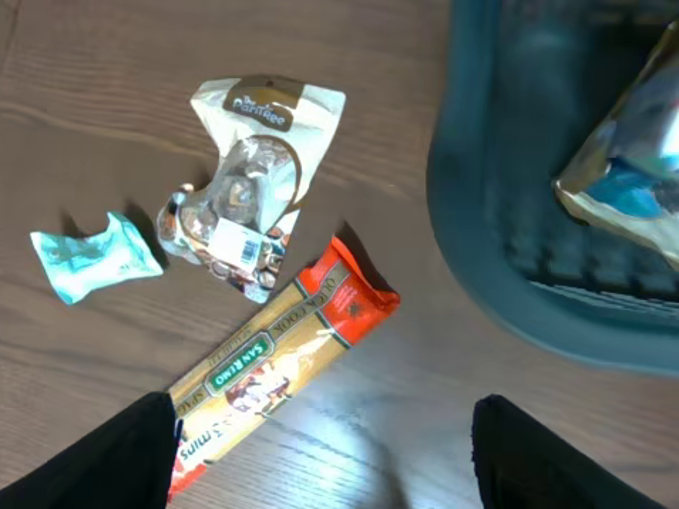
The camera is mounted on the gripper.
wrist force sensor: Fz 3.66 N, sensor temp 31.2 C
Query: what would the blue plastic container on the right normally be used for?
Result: It's normally used for holding or carrying loose items.
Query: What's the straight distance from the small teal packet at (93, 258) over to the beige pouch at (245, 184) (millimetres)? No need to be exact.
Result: ~177 mm
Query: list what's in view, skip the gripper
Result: food packets, small wrapped item, plastic bin, wooden surface
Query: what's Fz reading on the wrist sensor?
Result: Fz is reading 3.66 N.
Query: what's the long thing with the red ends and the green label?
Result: It's a packet of Sun Wind noodles.
